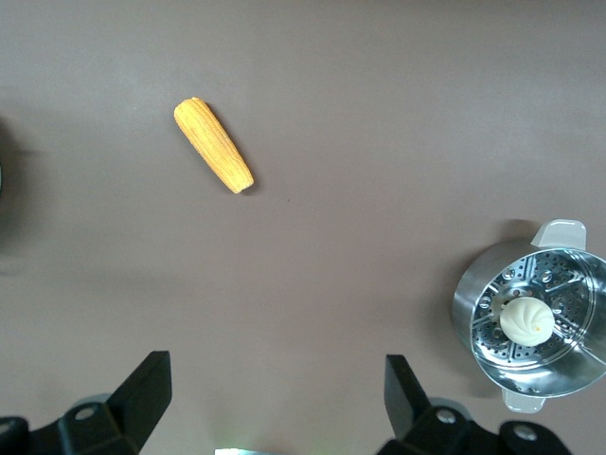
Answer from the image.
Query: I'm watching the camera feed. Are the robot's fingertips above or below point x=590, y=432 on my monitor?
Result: above
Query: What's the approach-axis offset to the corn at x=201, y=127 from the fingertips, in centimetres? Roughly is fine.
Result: 39cm
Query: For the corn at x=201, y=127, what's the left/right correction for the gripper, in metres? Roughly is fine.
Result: left 0.14m
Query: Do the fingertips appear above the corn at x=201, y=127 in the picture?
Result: no
